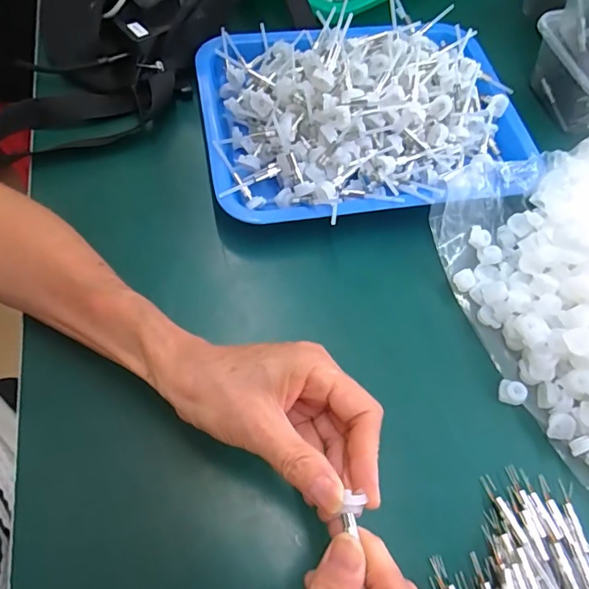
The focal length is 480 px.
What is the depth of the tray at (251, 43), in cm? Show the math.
Opposite edges: (205, 144), (516, 108)
Physical size ≈ 27.3 cm
Size in pixels = √((516 − 205)² + (144 − 108)²) = 313 px
Distance from the camera = focal length × physical size / size in pixels = 480 × 27.3 / 313 = 41.9 cm
